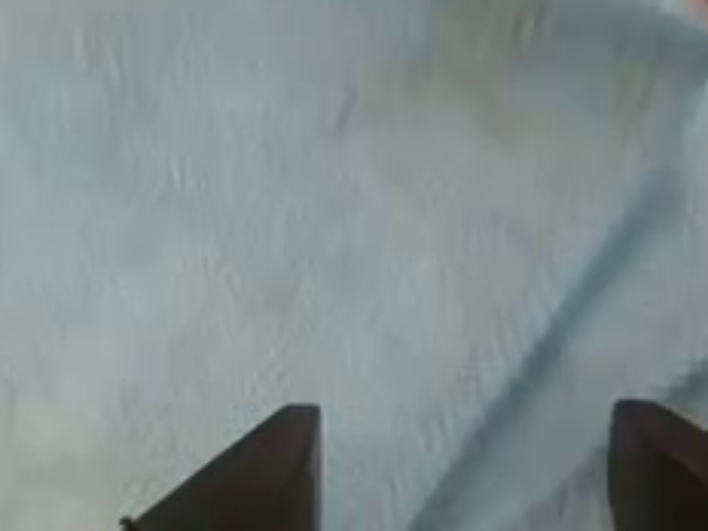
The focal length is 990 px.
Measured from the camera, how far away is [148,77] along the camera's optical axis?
0.141m

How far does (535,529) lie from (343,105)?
0.197 feet

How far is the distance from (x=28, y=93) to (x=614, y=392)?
94 mm

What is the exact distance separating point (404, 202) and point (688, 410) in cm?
4.4

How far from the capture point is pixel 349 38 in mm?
134

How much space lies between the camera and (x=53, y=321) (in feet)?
0.469

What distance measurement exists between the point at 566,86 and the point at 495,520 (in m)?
0.055

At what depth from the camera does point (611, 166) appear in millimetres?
124

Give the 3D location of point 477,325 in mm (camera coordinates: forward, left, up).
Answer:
(123, -15, -7)

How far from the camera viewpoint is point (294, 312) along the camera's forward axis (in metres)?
0.131

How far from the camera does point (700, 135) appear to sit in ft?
0.401

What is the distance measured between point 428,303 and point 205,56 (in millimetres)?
48

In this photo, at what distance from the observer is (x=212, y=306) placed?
0.444 feet

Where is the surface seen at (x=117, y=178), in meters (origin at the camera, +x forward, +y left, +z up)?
(0.142, 0.034, 0.012)

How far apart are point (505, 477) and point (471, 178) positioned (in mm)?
38

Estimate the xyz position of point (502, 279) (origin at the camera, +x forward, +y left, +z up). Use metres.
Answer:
(0.123, -0.019, -0.002)

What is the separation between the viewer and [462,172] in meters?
0.129

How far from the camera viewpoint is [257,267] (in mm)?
134
